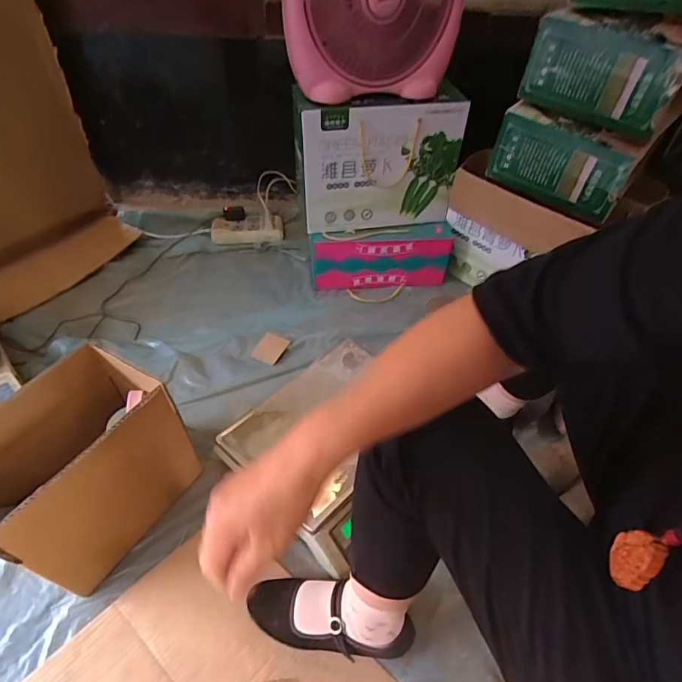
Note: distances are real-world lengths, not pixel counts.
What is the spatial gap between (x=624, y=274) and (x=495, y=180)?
0.817 m

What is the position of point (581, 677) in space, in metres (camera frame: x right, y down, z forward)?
(0.179, 0.250, 0.305)

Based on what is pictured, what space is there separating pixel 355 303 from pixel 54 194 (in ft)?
2.841

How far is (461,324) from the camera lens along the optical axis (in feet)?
1.058

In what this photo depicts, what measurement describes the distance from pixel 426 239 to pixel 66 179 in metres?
0.964

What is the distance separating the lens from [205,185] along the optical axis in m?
1.375

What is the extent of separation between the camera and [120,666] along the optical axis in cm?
58.8

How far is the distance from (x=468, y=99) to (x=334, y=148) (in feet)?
0.985

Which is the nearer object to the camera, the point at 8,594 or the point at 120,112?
the point at 8,594

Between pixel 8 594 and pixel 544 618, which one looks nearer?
pixel 544 618

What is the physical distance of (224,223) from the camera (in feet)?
4.260

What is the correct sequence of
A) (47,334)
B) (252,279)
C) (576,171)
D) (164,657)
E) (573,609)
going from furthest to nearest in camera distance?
1. (252,279)
2. (47,334)
3. (576,171)
4. (164,657)
5. (573,609)

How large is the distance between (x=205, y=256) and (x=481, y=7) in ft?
2.840

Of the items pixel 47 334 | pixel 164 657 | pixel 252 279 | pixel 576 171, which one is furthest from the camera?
pixel 252 279

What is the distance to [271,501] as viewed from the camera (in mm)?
304

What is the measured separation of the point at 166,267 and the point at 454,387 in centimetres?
106.1

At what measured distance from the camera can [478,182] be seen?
1.038 m

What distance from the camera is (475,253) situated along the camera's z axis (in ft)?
3.788

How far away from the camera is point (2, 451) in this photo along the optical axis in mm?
610

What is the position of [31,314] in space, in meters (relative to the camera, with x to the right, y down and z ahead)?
(-0.696, -0.053, 1.044)

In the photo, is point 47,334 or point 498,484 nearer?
point 498,484

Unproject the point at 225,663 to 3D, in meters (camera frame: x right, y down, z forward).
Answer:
(-0.162, 0.456, 0.594)

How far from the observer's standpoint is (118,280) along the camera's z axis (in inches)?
45.76
